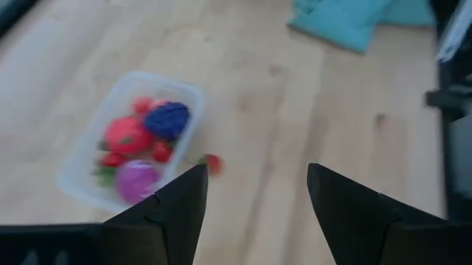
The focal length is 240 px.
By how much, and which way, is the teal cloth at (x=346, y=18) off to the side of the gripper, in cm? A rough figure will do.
Looks like 17 cm right.

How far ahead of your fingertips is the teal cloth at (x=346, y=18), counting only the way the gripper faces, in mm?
I'd say 339 mm.

